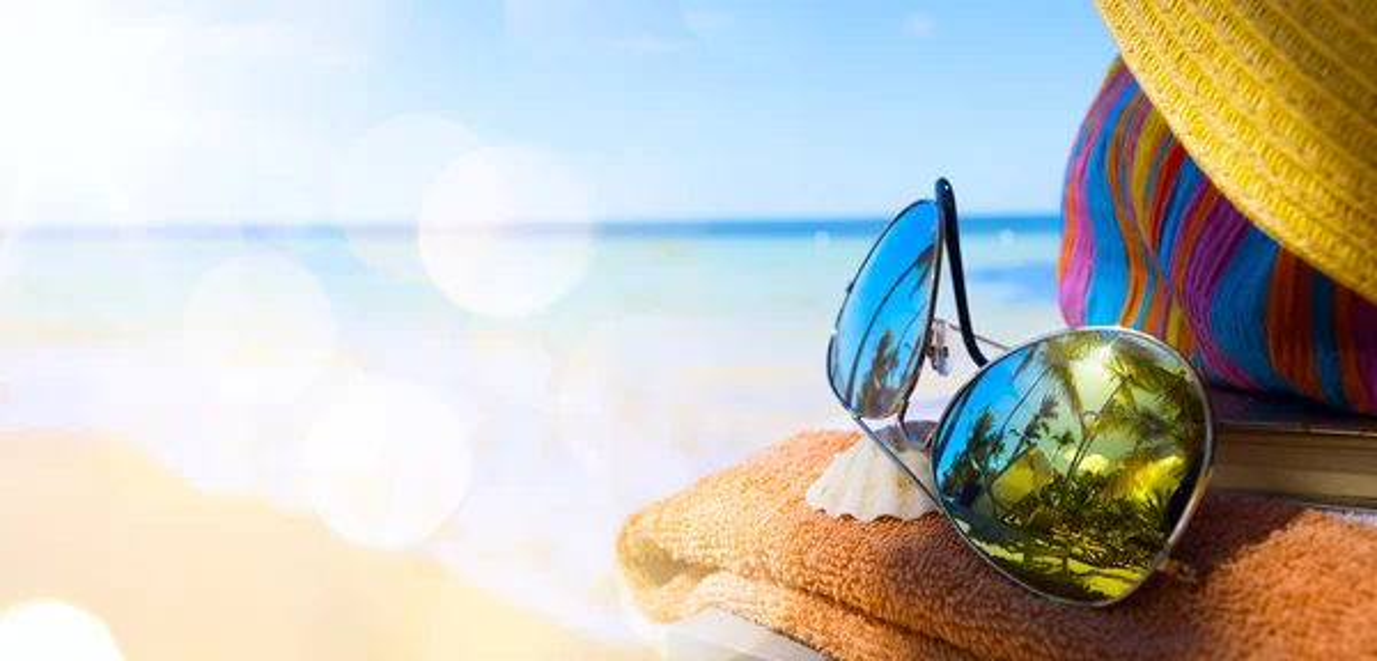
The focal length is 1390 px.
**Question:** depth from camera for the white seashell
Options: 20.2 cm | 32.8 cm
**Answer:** 32.8 cm

